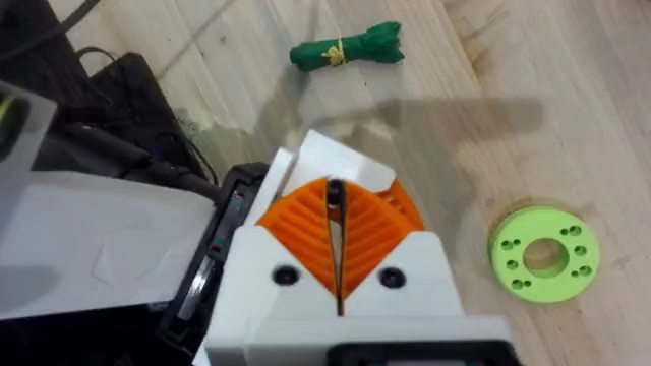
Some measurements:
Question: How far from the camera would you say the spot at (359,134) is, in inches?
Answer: 14.2 inches from the camera.

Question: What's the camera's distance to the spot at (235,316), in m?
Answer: Approximately 0.104 meters.

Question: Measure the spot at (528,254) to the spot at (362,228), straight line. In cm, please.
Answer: Just about 26.9 centimeters.

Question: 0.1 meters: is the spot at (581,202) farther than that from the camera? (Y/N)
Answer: Y

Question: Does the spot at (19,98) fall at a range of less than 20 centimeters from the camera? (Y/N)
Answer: Y

